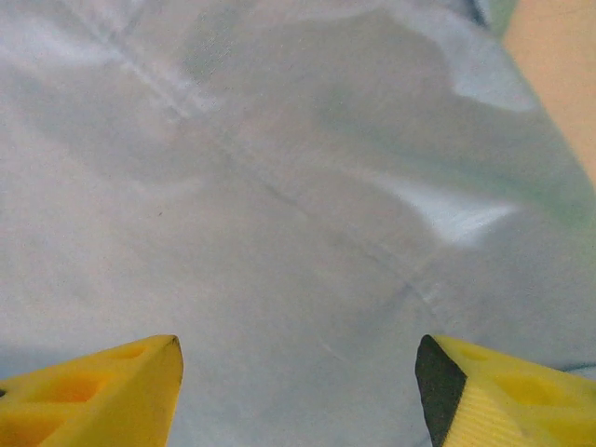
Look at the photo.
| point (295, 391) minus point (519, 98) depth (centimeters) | 3.6 |
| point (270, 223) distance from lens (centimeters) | 17.7 |
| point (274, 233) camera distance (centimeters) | 17.7 |
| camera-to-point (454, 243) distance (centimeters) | 16.2 |
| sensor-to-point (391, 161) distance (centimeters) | 16.3 |
